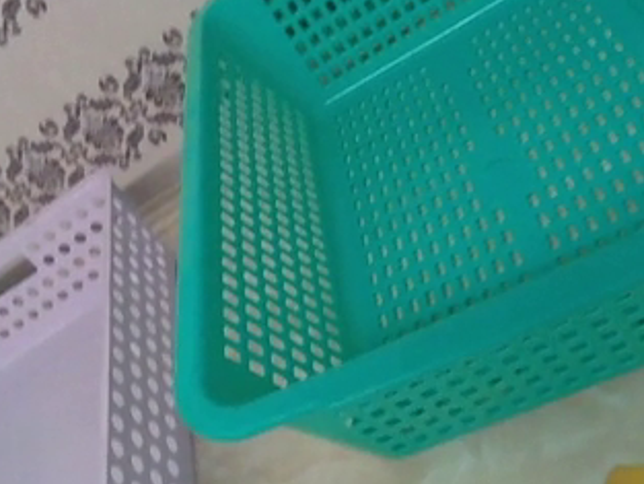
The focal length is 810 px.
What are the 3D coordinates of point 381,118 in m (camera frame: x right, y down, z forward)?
(0.037, -0.079, 0.526)

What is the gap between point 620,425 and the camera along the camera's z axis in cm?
33.0

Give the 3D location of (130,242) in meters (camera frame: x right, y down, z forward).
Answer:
(-0.116, 0.000, 0.481)

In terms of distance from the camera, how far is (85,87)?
1.861 feet

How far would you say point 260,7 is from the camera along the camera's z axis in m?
0.530

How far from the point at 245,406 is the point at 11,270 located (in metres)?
0.332

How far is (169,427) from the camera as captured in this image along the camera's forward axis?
40.9cm

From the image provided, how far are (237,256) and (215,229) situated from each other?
0.054 feet

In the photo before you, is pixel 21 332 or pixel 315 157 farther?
pixel 21 332

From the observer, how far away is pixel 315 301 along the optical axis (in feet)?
1.367

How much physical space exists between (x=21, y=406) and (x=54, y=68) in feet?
0.789

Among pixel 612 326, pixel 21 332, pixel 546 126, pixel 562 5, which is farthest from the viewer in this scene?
pixel 21 332

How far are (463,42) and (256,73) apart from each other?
0.133m

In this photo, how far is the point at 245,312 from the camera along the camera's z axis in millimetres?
360

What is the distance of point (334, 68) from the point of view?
55.5 cm

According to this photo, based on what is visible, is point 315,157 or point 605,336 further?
point 315,157

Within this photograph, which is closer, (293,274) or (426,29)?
(293,274)

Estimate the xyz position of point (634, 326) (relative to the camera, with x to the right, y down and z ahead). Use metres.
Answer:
(0.107, 0.029, 0.301)

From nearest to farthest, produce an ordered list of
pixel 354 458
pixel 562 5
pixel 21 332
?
pixel 354 458, pixel 562 5, pixel 21 332

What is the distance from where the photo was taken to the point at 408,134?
0.502 meters

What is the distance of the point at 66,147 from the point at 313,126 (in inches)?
7.63

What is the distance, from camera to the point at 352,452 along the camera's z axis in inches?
15.17

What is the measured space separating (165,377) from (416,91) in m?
0.239
